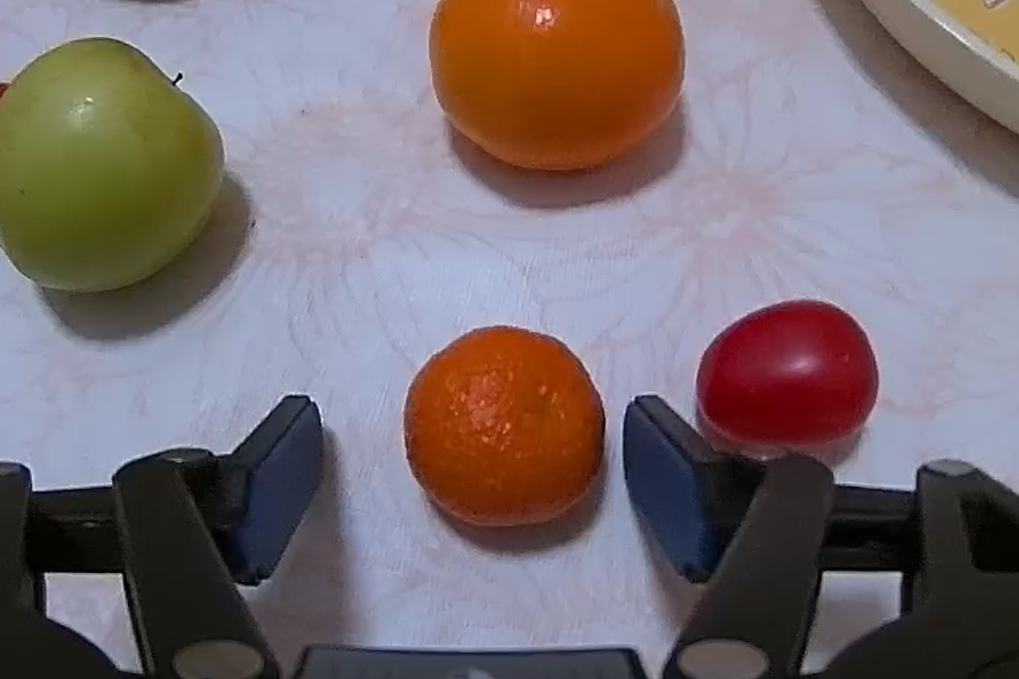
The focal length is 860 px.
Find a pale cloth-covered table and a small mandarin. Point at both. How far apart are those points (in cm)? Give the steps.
Pale cloth-covered table: at (860, 241), depth ≈ 18.8 cm
Small mandarin: at (505, 443), depth ≈ 13.9 cm
Gap across the image ≈ 9.2 cm
Depth gap = 18.8 − 13.9 = 4.9 cm
Straight-line distance = √(gap across the image² + depth gap²) = √(9.2² + 4.9²) = 10.4 cm
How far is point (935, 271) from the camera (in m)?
0.18
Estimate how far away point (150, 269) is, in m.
0.17
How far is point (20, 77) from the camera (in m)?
0.17
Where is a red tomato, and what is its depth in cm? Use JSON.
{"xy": [787, 374], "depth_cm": 14.8}
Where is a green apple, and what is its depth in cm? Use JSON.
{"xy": [99, 168], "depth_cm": 15.7}
